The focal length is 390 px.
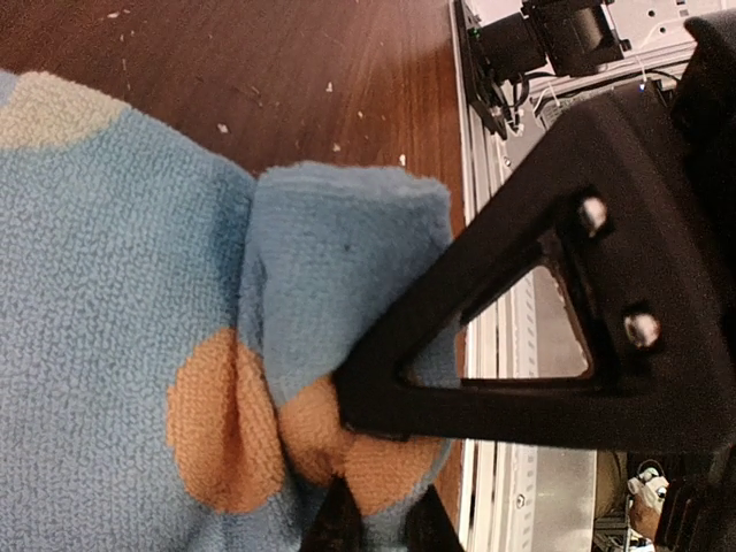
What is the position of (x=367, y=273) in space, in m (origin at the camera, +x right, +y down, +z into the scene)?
(-0.002, -0.003, 0.075)

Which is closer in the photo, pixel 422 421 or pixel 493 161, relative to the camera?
pixel 422 421

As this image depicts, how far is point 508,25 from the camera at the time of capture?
11.79 inches

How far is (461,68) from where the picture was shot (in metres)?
0.307

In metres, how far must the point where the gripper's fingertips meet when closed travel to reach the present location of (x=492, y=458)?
0.141

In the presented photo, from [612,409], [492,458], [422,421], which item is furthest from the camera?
[492,458]

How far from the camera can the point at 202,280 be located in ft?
0.252

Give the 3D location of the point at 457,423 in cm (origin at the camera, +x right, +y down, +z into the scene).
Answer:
(1.5, 2.6, 6.9)

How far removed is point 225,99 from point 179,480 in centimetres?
10.5

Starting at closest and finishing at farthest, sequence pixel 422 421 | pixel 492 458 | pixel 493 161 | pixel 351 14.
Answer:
1. pixel 422 421
2. pixel 351 14
3. pixel 492 458
4. pixel 493 161

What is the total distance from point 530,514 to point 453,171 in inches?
10.02

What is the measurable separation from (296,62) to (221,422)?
13.1cm

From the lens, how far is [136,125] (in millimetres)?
65

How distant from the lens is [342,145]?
14.7cm

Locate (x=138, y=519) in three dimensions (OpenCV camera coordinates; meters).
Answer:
(-0.046, 0.045, 0.056)

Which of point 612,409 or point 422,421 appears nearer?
point 612,409

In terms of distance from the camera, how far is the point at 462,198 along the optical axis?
23.7cm

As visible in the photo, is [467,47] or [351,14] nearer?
[351,14]

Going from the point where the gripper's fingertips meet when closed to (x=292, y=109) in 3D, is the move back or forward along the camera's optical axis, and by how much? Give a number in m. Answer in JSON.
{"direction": "forward", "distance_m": 0.034}

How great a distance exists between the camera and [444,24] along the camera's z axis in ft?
1.001

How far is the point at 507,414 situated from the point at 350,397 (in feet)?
0.109

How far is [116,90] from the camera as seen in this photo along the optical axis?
0.246 feet

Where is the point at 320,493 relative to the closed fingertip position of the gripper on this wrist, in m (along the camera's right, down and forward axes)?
(-0.015, -0.005, -0.012)

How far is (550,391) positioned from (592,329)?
15 millimetres

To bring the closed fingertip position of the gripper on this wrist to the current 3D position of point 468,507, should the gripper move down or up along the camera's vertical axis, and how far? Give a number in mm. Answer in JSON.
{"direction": "down", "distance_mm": 63}

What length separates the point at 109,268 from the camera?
61 millimetres
